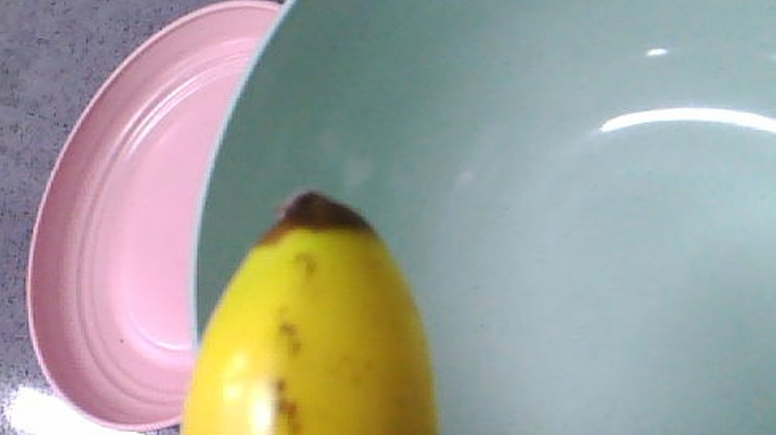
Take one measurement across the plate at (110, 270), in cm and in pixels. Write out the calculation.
Real size ≈ 19.2 cm
Opposite edges: (85, 413), (179, 20)
Size in the image = √((179 − 85)² + (413 − 20)²) = 404 px
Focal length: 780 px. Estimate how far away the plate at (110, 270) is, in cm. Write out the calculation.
Depth = focal length × real size ÷ size in the image = 780 × 19.2 ÷ 404 = 37.1 cm
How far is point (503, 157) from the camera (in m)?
0.250
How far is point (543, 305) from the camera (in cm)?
24.4
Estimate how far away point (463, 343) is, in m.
0.245
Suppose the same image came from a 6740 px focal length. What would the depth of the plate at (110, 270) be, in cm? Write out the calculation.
Depth = focal length × real size ÷ size in the image = 6740 × 19.2 ÷ 404 = 320.3 cm
